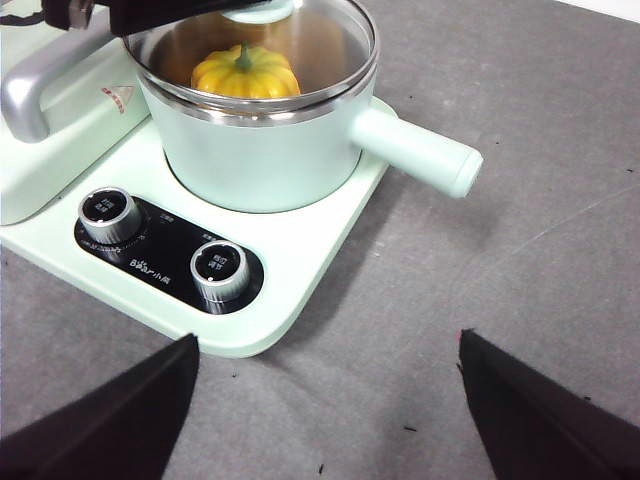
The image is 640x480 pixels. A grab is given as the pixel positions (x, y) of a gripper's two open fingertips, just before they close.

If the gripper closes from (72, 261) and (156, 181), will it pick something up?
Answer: No

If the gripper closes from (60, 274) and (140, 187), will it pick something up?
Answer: No

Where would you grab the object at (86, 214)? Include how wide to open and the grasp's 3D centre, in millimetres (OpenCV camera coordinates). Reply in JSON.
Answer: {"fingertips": [[106, 180], [120, 268]], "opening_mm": 77, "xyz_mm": [-142, -11, 299]}

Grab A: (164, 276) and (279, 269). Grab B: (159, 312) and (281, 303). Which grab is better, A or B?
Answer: A

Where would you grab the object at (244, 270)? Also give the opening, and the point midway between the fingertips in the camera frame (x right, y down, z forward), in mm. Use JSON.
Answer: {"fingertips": [[180, 289], [263, 266]], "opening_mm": 51, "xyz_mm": [-65, 25, 280]}

